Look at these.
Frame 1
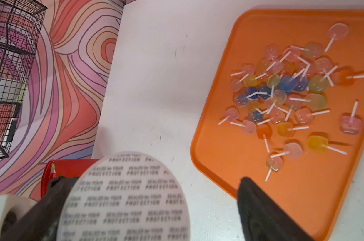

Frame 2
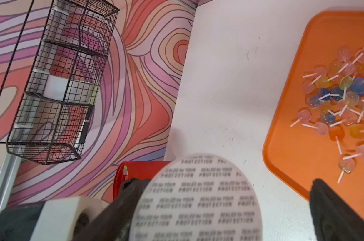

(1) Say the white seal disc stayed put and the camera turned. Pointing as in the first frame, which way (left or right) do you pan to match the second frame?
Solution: left
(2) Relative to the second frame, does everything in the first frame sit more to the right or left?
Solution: left
